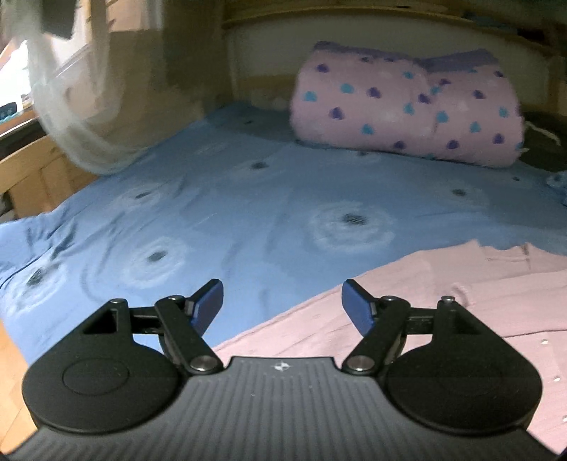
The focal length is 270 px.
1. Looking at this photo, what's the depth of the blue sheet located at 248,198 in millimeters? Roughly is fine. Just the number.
633
